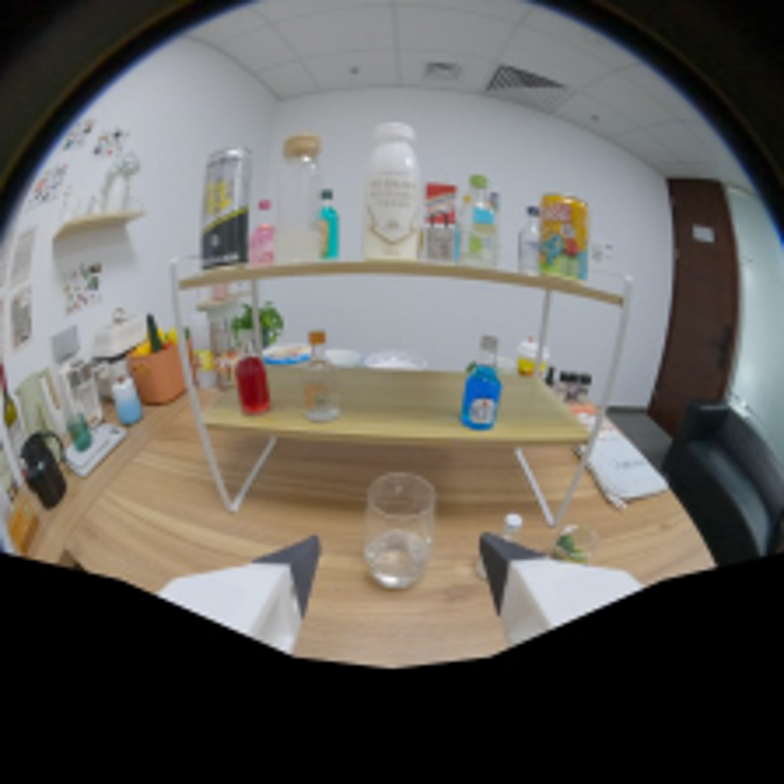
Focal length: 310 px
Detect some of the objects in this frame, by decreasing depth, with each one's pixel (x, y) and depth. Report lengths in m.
- two-tier wooden shelf rack: [376, 404], 0.378 m
- teal bottle: [330, 222], 0.338 m
- white bottle: [530, 236], 0.323 m
- red liquid bottle: [250, 376], 0.316 m
- clear drinking glass: [400, 509], 0.314 m
- small clear bottle: [320, 386], 0.312 m
- blue liquid bottle: [481, 404], 0.311 m
- clear drinking glass: [575, 544], 0.304 m
- white bottle: [509, 530], 0.276 m
- small clear bottle: [481, 243], 0.247 m
- white bottle: [393, 204], 0.231 m
- glass jar with lid: [299, 187], 0.230 m
- yellow beverage can: [561, 218], 0.227 m
- black beverage can: [229, 173], 0.212 m

